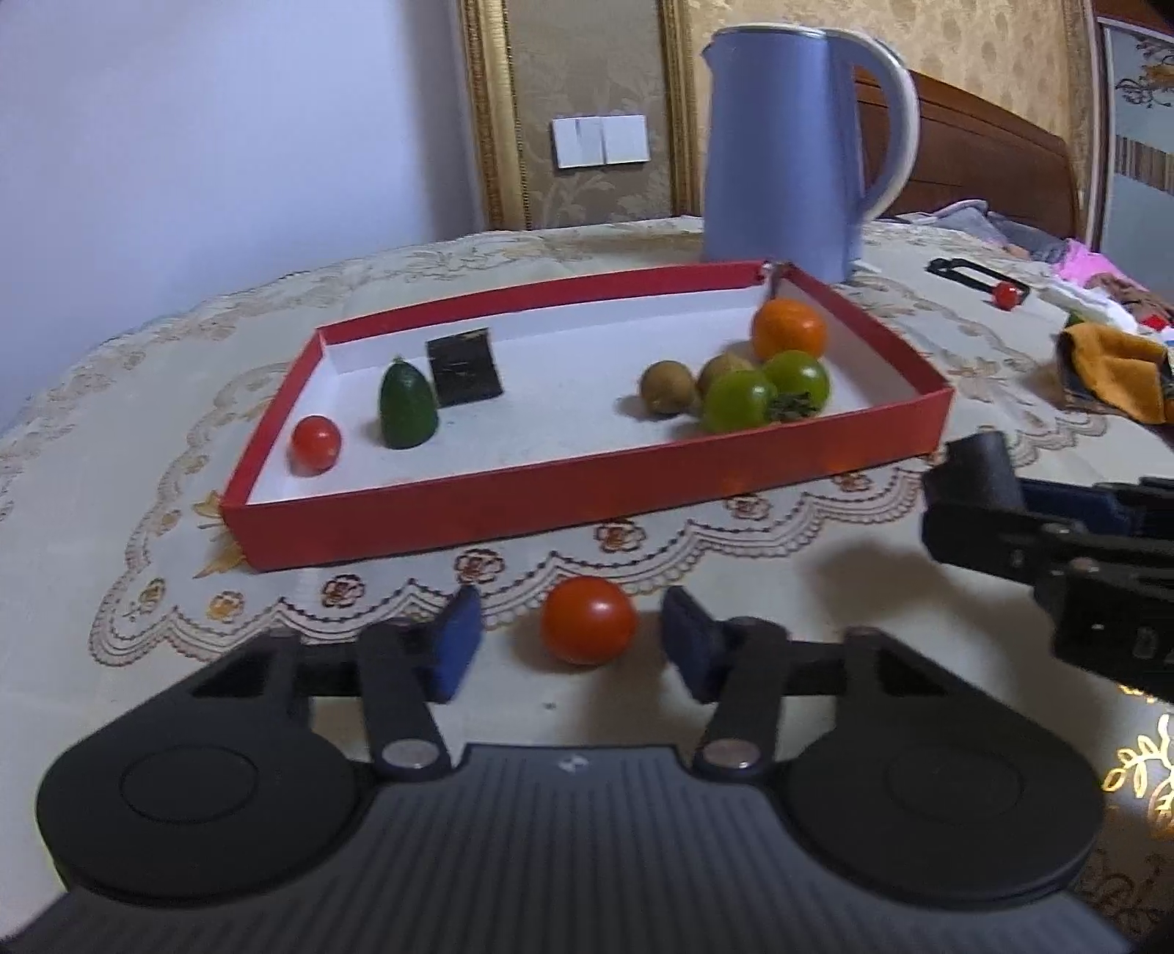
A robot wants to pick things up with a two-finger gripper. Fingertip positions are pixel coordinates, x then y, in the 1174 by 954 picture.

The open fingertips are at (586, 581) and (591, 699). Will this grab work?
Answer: Yes

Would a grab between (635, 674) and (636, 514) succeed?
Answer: No

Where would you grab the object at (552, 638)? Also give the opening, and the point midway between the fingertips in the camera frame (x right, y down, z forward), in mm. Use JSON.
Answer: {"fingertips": [[508, 629], [673, 638]], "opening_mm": 50, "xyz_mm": [5, 51, 158]}

